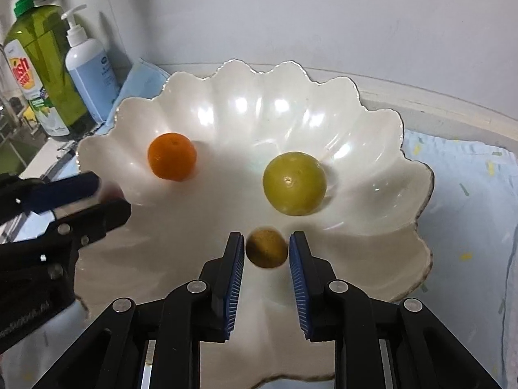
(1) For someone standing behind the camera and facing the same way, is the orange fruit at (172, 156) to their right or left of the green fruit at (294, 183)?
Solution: left
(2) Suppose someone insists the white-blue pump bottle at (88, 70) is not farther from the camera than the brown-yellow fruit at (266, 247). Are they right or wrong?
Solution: wrong
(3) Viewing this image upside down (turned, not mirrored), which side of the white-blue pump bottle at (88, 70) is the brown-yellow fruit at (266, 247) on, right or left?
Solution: left
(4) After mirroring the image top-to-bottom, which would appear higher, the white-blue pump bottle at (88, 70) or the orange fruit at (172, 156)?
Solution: the orange fruit
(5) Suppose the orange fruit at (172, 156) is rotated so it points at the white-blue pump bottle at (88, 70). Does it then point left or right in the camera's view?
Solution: left
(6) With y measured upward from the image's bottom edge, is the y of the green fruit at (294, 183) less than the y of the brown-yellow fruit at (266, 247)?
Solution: no
